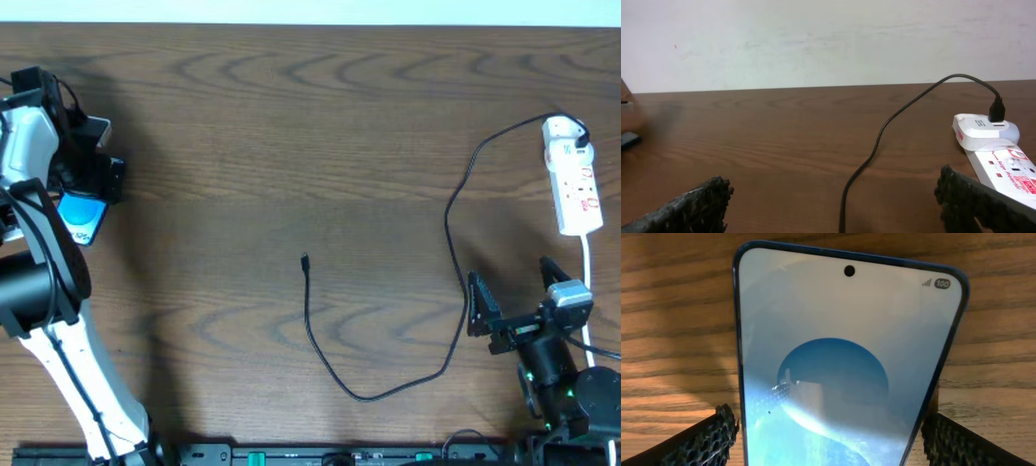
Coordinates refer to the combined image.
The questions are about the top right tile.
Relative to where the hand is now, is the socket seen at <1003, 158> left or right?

right

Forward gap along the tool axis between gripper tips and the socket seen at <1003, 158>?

16.0 centimetres

